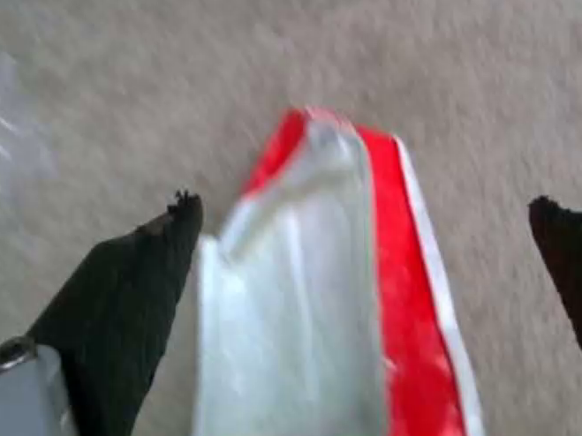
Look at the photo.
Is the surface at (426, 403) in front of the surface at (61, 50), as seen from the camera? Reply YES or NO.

YES

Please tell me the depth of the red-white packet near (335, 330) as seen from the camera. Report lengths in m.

~0.157 m

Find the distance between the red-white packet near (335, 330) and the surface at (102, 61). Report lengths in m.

~0.144 m

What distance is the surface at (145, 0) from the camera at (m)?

~0.228 m

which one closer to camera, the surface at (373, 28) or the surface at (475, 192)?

the surface at (475, 192)

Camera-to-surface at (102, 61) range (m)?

~0.210 m

